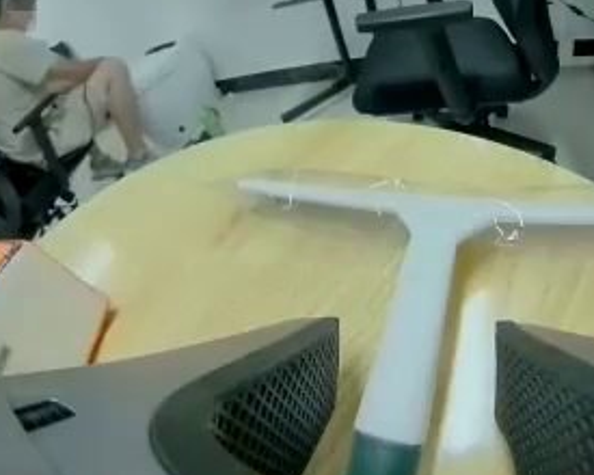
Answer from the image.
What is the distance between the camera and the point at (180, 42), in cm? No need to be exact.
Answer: 238
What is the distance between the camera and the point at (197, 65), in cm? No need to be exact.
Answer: 254
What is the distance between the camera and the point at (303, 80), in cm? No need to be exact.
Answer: 247
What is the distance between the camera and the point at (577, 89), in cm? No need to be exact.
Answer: 131
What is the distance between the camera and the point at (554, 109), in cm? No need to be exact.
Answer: 132
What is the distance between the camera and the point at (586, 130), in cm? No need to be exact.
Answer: 116
